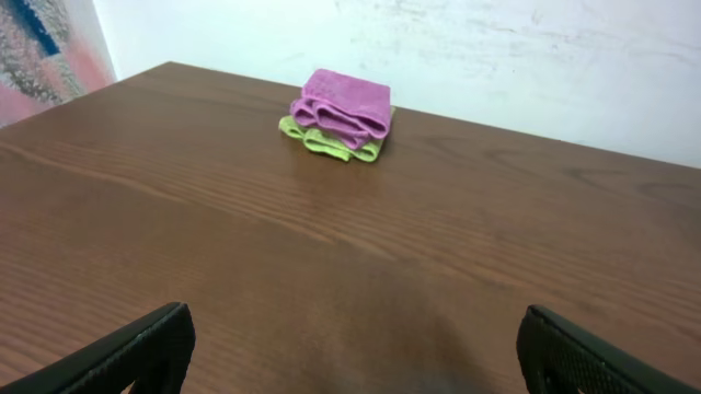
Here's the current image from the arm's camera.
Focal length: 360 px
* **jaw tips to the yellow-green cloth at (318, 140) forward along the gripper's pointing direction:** 357 millimetres
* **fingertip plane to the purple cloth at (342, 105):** 357 millimetres
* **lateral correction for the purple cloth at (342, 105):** left: 13 millimetres
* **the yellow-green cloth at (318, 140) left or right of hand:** left
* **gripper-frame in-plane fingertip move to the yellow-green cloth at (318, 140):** left: 43 millimetres and down: 59 millimetres
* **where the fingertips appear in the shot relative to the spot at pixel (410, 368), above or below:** above
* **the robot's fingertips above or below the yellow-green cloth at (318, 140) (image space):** below
